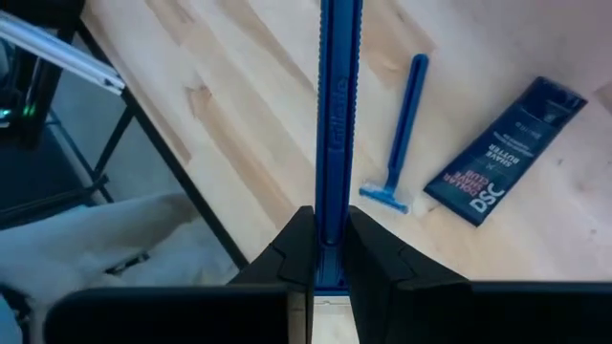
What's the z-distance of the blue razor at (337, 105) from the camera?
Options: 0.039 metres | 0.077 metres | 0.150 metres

0.077 metres

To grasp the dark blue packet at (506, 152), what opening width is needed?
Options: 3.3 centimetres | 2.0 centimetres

3.3 centimetres

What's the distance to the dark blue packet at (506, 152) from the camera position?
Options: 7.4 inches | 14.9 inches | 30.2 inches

7.4 inches

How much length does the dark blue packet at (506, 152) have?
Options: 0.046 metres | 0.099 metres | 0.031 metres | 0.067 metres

0.099 metres

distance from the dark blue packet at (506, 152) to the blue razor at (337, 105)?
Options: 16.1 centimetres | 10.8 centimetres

16.1 centimetres

